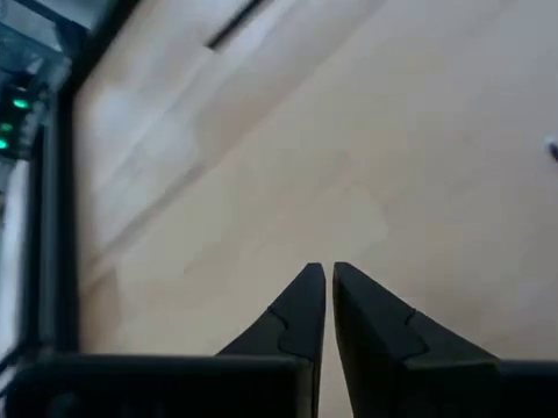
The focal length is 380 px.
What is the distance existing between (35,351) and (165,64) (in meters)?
0.227

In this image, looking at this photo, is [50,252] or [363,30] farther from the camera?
[50,252]

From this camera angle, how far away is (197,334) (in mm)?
192

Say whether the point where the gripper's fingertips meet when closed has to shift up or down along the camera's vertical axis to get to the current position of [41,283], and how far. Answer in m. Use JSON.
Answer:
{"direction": "down", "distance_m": 0.039}

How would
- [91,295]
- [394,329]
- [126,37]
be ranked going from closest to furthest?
[394,329], [91,295], [126,37]

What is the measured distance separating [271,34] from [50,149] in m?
0.260

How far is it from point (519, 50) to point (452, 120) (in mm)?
30

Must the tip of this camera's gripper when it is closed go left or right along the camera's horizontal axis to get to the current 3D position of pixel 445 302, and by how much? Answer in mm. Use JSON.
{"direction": "right", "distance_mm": 44}

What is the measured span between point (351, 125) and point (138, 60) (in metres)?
0.237

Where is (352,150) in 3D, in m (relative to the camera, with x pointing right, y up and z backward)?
(0.031, 0.025, -0.161)

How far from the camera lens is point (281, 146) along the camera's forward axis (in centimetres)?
18.7

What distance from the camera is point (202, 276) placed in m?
0.200

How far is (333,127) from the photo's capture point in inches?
6.72

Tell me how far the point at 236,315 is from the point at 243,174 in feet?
0.237

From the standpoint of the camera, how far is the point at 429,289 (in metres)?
0.127

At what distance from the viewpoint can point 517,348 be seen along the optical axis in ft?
0.352

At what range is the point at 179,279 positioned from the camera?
0.696ft

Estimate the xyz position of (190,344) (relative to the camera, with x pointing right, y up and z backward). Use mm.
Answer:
(-46, -70, -194)

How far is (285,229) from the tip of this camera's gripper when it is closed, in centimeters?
6.5

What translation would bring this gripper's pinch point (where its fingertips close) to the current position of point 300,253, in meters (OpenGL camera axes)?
(-0.001, 0.001, -0.055)

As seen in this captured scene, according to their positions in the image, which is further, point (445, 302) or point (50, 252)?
point (50, 252)

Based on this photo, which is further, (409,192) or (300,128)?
(300,128)

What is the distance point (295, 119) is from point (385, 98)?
0.047 m

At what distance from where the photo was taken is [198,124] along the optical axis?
239 mm

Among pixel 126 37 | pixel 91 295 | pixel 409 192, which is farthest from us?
pixel 126 37

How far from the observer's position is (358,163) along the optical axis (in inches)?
6.19

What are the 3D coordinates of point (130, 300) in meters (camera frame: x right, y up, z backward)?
(-0.094, -0.058, -0.238)
